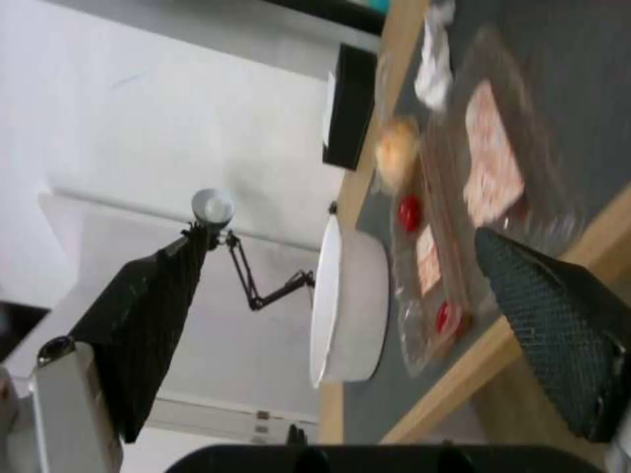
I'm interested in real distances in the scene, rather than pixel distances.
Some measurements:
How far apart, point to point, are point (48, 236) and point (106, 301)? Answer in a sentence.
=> The estimated distance from point (106, 301) to point (48, 236) is 163 cm.
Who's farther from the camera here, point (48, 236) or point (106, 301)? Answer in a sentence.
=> Out of point (48, 236) and point (106, 301), the one further from the camera is point (48, 236).
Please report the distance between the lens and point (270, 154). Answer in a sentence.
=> Along the camera's viewing axis, point (270, 154) is 105 cm out.
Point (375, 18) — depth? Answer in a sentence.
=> The distance from the camera to point (375, 18) is 93 cm.
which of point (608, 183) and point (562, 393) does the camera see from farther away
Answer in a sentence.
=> Between point (608, 183) and point (562, 393), the greater distance from the camera belongs to point (608, 183).
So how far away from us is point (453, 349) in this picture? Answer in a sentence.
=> From the lens, point (453, 349) is about 33 cm away.
